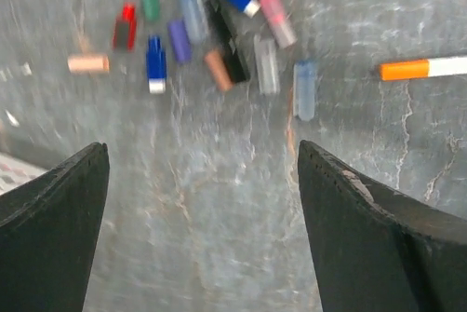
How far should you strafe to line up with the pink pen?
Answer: Right 5.0 cm
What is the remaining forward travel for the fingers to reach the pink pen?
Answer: About 15.0 cm
